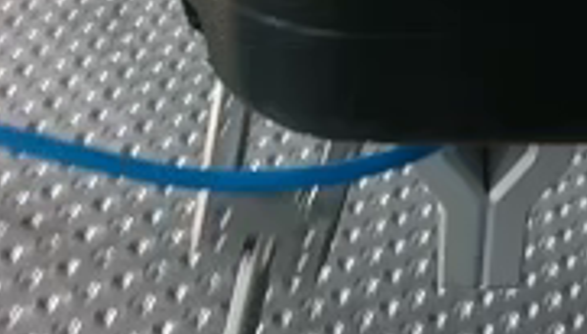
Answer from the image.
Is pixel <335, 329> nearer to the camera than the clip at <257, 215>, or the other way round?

The clip at <257, 215>, by the look of it.

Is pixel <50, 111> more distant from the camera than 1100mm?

No

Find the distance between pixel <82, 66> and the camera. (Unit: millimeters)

About 487mm from the camera.

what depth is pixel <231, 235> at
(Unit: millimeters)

Looks like 224mm.

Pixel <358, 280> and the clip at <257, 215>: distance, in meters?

Somewhere around 0.184m.

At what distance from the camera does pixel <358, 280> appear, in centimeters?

Close to 39.7cm.

